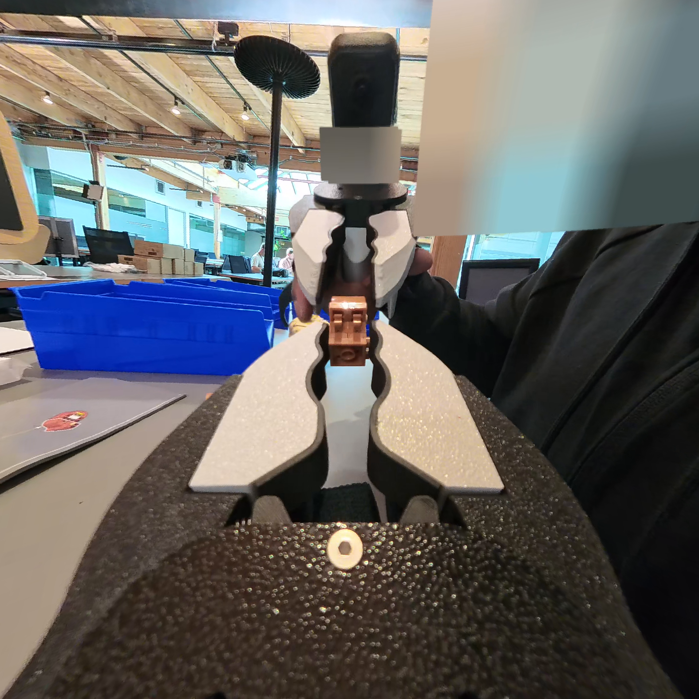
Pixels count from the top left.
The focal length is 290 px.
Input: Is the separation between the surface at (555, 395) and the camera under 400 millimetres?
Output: Yes.
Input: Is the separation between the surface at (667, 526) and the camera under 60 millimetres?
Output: No.
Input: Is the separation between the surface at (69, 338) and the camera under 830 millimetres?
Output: Yes.
